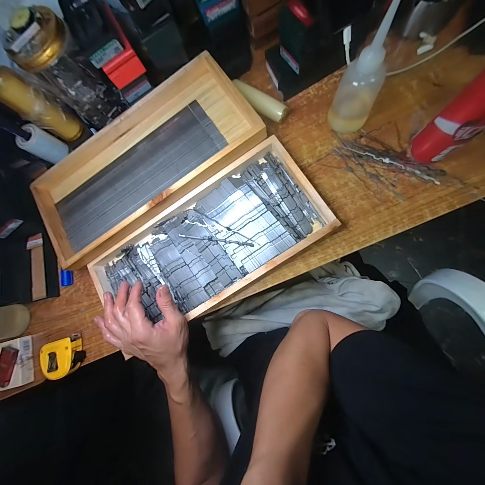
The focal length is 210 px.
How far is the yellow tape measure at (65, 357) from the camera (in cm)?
39.2
